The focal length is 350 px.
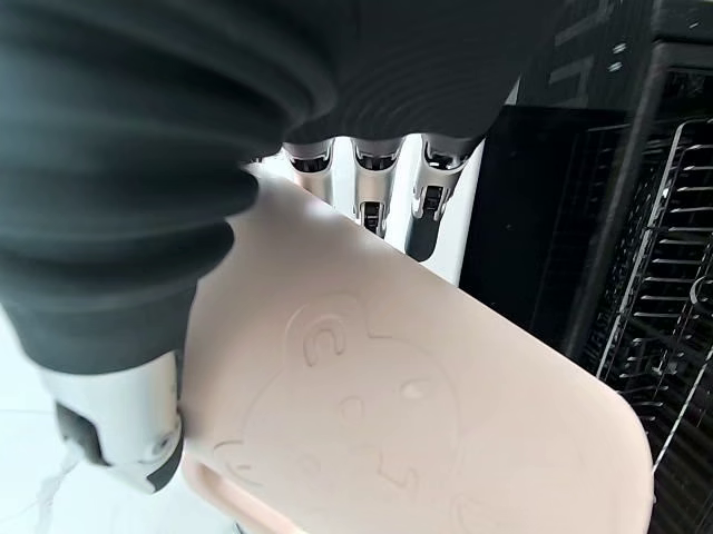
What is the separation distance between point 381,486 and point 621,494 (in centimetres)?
7.7

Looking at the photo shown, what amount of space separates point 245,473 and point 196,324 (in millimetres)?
44

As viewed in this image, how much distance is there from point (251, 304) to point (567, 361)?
0.360 feet

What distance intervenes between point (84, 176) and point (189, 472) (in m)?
0.10

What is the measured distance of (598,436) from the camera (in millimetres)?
112

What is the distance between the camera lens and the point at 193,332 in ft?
0.29

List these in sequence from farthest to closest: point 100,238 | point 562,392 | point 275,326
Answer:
point 562,392 → point 275,326 → point 100,238

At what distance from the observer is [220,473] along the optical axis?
10.0 centimetres

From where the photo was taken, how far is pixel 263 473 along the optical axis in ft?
0.32

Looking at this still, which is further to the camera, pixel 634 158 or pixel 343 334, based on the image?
pixel 634 158

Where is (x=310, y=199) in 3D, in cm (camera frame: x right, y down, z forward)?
(-0.8, -2.6, 10.5)

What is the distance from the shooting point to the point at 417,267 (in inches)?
4.36

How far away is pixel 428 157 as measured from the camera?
0.387ft

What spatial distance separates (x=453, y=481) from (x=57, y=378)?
104 millimetres

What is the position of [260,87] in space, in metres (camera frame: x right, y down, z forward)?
(-0.011, -0.028, 0.049)

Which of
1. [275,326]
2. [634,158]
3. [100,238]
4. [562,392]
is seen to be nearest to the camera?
[100,238]

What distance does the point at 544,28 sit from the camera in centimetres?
6.1

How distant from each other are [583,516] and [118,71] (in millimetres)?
153

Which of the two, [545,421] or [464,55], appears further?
[545,421]

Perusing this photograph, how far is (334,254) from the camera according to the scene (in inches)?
3.98

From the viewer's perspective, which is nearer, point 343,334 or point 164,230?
point 164,230

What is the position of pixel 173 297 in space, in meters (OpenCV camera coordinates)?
(-0.028, 0.002, 0.060)

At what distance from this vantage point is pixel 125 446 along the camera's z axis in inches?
3.03
